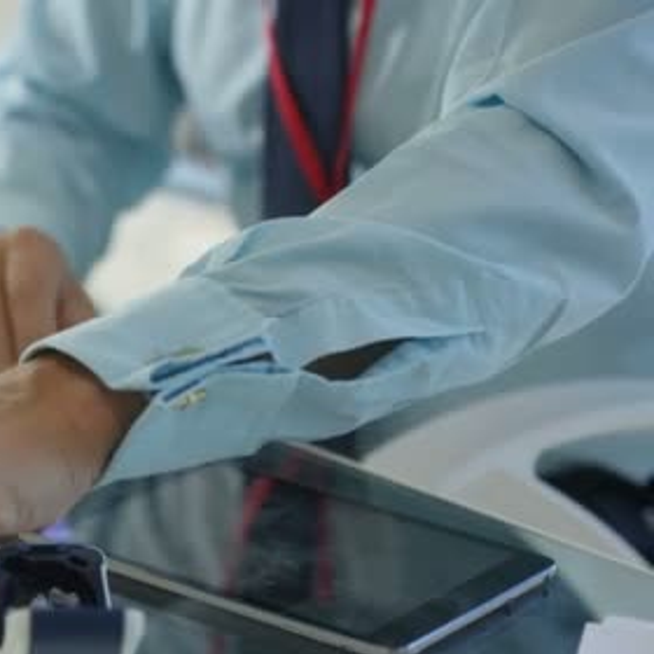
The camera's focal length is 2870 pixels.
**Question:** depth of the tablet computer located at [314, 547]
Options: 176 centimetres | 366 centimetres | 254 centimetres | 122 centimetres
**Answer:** 122 centimetres

